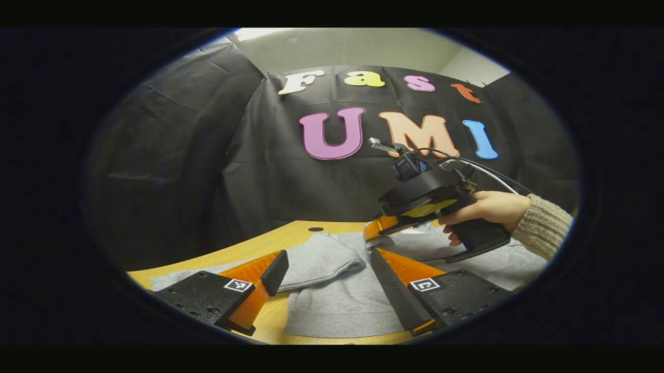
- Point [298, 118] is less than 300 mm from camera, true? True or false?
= False
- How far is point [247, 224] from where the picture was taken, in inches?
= 28.4
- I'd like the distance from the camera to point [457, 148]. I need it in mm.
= 584
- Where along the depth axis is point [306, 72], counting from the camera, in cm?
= 71.8
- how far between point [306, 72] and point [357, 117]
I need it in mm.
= 485
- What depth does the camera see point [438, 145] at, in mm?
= 606
